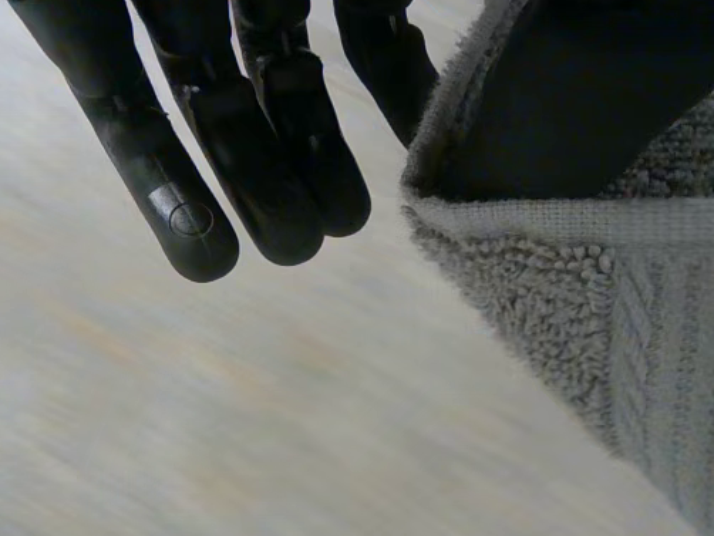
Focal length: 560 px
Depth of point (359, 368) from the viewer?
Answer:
51.0 centimetres
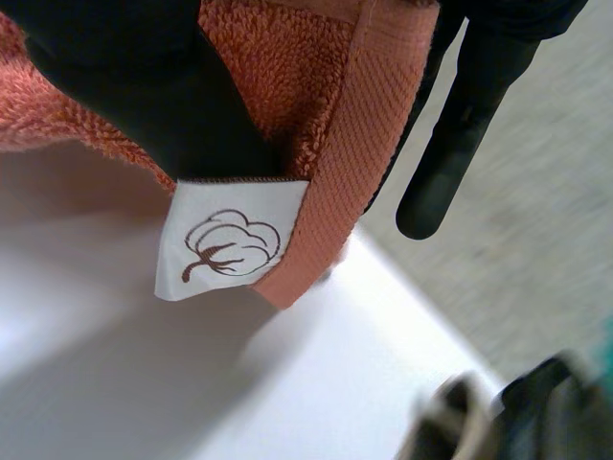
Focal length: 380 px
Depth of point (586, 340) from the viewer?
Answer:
49.1 centimetres
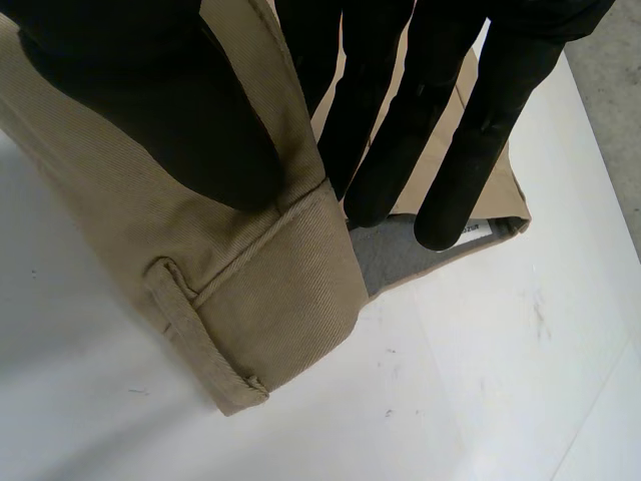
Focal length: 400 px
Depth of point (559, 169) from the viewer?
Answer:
47.0 centimetres
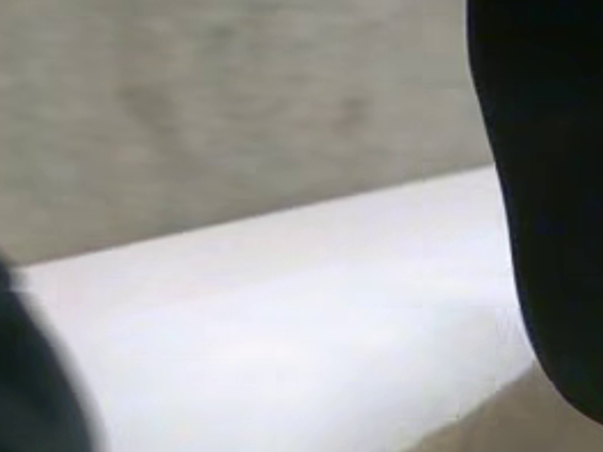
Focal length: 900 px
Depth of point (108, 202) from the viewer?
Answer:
69.4 centimetres
